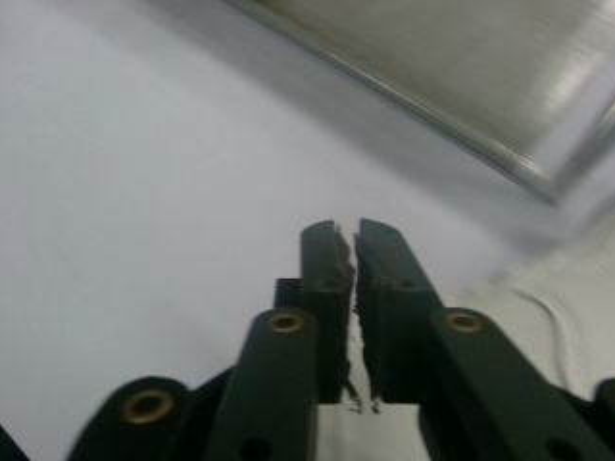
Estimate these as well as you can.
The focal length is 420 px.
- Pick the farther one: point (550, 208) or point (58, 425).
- point (550, 208)
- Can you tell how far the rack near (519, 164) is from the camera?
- roughly 25.3 centimeters
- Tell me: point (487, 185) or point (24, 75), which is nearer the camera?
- point (487, 185)
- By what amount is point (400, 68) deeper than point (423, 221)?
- roughly 4.9 centimeters
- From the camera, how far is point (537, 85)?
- roughly 28.2 centimeters
